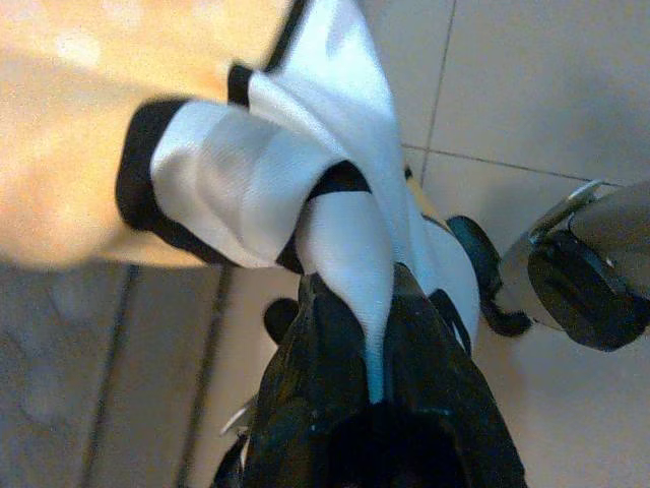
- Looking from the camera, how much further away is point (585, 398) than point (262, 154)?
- ~48.7 cm.
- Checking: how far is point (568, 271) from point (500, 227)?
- ~30.5 cm.
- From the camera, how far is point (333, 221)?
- ~7.4 cm.
